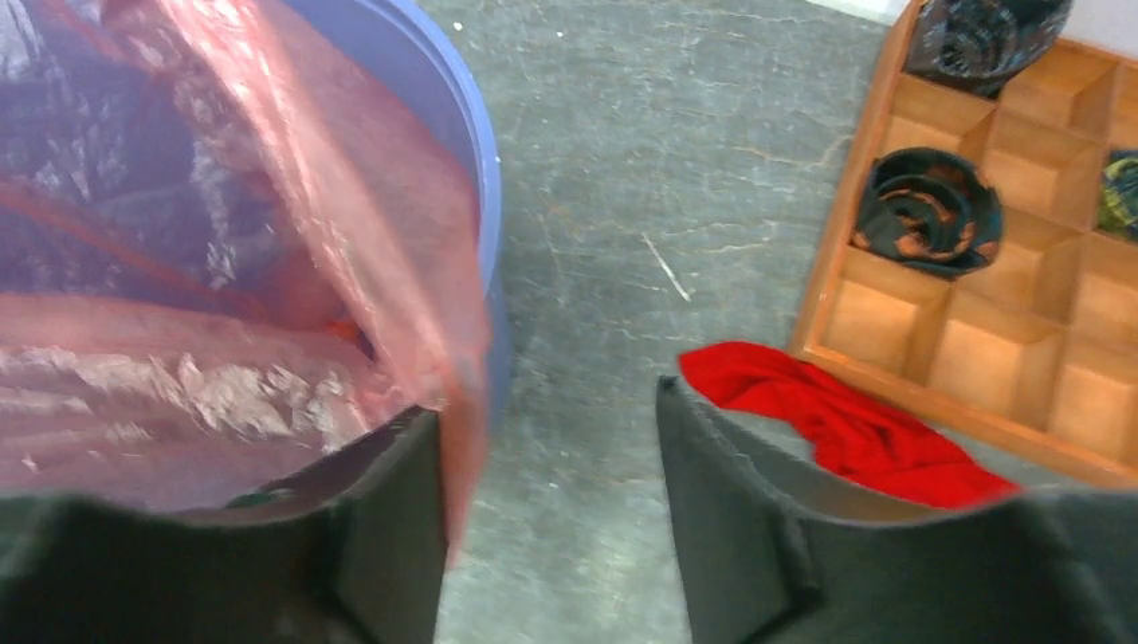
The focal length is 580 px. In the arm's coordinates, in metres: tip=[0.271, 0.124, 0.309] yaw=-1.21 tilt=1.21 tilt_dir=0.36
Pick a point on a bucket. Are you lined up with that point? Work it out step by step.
Bucket: at (385, 34)
Going straight down, the gripper lands at: (572, 472)
Error right in the image ≈ -0.070 m
Error up in the image ≈ 0.149 m
Image right, in the arm's axes = (cos(yaw), sin(yaw)) = (cos(-1.21), sin(-1.21)) = (0.353, -0.936)
Image up, in the arm's axes = (-sin(yaw), cos(yaw)) = (0.936, 0.353)
Move = error right · image right + error up · image up = -0.070 · (0.353, -0.936) + 0.149 · (0.936, 0.353) = (0.115, 0.118) m
Target = tip + move = (0.271, 0.124) + (0.115, 0.118) = (0.386, 0.242) m
Length of the move = √(0.115² + 0.118²) = 0.165 m
Lined up (within 0.02 m)? 0.165 ≥ 0.02, so no
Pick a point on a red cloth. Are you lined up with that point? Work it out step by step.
Red cloth: at (879, 448)
Going straight down, the gripper lands at: (572, 472)
Error right in the image ≈ 0.217 m
Error up in the image ≈ 0.013 m
Image right, in the arm's axes = (cos(yaw), sin(yaw)) = (cos(-1.21), sin(-1.21)) = (0.353, -0.936)
Image up, in the arm's axes = (-sin(yaw), cos(yaw)) = (0.936, 0.353)
Move = error right · image right + error up · image up = 0.217 · (0.353, -0.936) + 0.013 · (0.936, 0.353) = (0.089, -0.199) m
Target = tip + move = (0.271, 0.124) + (0.089, -0.199) = (0.360, -0.075) m
Length of the move = √(0.089² + (-0.199)²) = 0.218 m
Lined up (within 0.02 m)? 0.218 ≥ 0.02, so no
